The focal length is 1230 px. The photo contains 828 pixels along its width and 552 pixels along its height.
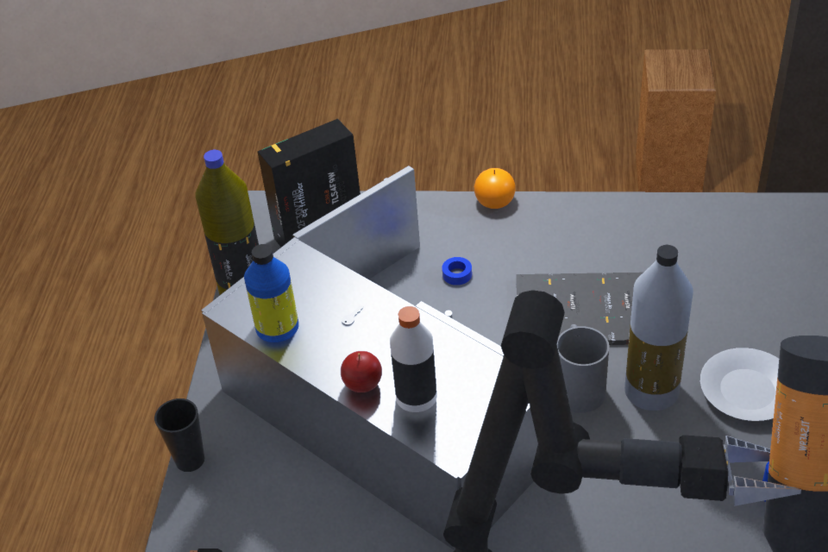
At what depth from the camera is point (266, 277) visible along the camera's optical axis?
1788 millimetres

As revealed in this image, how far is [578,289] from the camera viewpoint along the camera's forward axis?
2.160 meters

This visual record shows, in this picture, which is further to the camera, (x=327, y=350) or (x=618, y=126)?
(x=618, y=126)

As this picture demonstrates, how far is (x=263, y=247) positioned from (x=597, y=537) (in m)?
0.651

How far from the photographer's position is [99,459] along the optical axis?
3.024 meters

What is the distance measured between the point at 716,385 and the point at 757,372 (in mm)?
78

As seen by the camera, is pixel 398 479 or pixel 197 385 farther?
pixel 197 385

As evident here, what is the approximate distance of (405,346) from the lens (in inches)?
65.66

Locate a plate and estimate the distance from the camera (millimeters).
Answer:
(742,383), 1995 millimeters

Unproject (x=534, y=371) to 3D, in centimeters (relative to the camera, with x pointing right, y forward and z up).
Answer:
(13.5, 137.2, -10.7)

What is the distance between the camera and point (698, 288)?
2.160m

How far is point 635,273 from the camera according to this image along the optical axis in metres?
2.179

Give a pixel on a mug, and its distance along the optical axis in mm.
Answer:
(584,376), 1915 mm

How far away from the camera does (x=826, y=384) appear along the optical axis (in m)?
1.341

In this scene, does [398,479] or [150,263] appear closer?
[398,479]

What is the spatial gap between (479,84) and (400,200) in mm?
1953

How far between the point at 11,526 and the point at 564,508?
1.596 metres

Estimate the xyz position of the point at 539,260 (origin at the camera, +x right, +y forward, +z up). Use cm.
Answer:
(22.9, 223.4, 2.8)

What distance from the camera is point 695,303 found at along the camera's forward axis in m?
2.135
